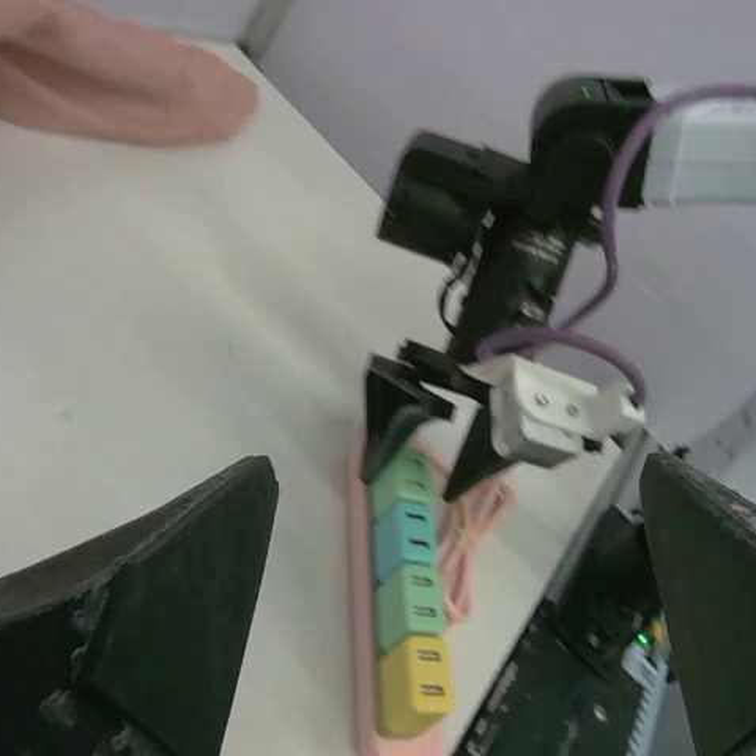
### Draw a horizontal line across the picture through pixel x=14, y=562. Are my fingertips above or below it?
above

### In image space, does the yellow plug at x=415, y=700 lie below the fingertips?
yes

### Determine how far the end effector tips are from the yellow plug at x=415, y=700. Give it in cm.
23.5 centimeters

